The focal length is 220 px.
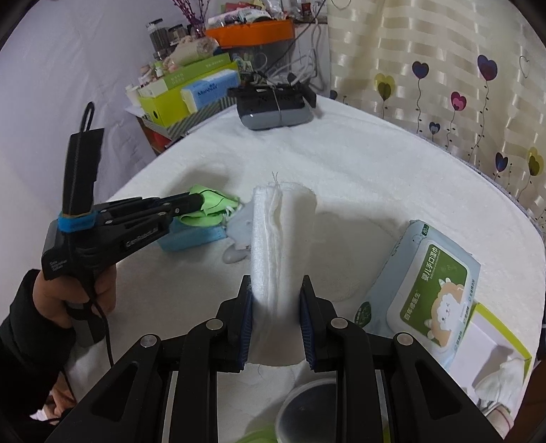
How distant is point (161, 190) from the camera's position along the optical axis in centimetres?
32.5

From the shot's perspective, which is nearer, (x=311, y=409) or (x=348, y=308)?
(x=311, y=409)

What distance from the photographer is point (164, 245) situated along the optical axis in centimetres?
23.6

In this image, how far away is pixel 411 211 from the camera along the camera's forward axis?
0.795 ft

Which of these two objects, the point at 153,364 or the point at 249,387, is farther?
the point at 249,387

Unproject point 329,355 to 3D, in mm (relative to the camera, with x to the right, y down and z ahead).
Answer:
(20, 48, 66)

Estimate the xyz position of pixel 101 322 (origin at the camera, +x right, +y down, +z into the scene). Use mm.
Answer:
(-176, 102, 154)

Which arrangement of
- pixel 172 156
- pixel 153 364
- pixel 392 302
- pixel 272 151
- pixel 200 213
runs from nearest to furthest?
1. pixel 153 364
2. pixel 392 302
3. pixel 200 213
4. pixel 272 151
5. pixel 172 156

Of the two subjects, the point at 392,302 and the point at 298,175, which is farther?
the point at 298,175

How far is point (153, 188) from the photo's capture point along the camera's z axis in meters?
0.331

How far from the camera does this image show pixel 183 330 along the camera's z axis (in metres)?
0.193

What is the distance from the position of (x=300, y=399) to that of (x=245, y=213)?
6.85 inches

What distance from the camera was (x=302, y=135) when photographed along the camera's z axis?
359 mm

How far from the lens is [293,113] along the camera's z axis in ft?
1.179

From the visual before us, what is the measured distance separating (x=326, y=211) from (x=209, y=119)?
1.265 feet

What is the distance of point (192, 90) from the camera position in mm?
408

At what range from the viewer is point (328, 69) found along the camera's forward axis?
0.551 meters

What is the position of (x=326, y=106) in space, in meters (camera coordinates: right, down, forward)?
(0.114, -0.250, 0.417)

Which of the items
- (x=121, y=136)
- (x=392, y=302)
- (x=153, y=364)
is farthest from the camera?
(x=121, y=136)

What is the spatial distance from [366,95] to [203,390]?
61.3 centimetres

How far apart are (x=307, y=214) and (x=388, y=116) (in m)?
0.526

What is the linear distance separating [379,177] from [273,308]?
0.259m

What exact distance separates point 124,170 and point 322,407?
1.276 m
